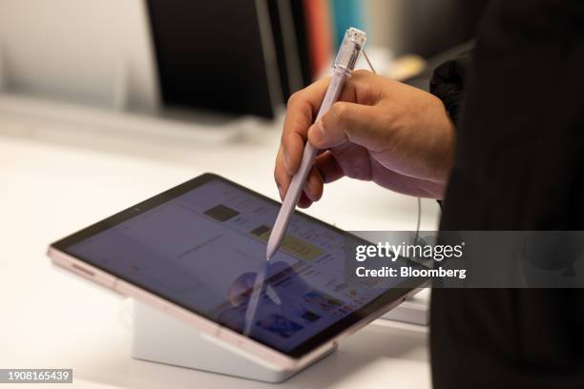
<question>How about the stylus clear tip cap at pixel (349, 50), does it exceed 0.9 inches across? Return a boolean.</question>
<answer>False</answer>
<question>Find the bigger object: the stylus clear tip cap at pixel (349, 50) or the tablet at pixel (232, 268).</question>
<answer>The tablet.</answer>
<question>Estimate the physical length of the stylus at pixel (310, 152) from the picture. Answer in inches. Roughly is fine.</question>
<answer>6 inches.</answer>
